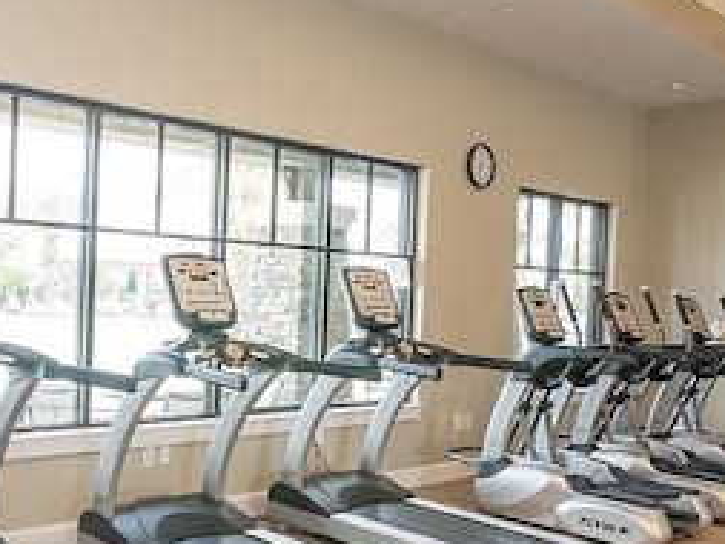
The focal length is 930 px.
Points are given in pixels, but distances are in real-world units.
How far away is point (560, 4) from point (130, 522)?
14.4 ft

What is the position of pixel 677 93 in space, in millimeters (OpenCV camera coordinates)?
(2701, -1576, 9222)

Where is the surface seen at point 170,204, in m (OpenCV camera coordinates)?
(-1.13, -0.39, 5.34)

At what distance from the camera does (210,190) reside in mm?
5598

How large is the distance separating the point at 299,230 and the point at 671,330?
16.1ft

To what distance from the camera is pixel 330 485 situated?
5.43 m

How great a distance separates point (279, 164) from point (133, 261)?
4.41ft

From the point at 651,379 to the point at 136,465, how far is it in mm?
4316

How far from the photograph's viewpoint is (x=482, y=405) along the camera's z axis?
25.5 ft

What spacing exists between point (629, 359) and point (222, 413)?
3176mm

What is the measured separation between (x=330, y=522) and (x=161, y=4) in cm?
301

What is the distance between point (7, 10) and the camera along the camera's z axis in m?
4.34

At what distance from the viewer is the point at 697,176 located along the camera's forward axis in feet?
31.8

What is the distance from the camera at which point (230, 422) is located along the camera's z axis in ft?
15.6

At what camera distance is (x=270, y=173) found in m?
6.01

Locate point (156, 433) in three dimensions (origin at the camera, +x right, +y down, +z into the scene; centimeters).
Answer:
(-117, 91, 509)

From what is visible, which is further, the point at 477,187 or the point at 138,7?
the point at 477,187

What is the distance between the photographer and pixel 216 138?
559 centimetres

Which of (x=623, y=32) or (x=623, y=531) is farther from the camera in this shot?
(x=623, y=32)

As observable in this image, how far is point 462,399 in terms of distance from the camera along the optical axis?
24.7 ft
